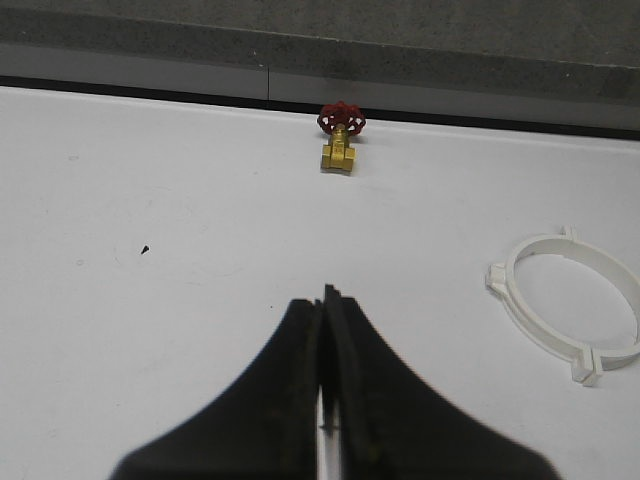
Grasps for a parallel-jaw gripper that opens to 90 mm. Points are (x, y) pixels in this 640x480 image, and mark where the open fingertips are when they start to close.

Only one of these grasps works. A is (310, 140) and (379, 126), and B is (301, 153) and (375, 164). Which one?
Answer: B

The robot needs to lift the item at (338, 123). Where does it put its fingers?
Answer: [[304, 144], [367, 149]]

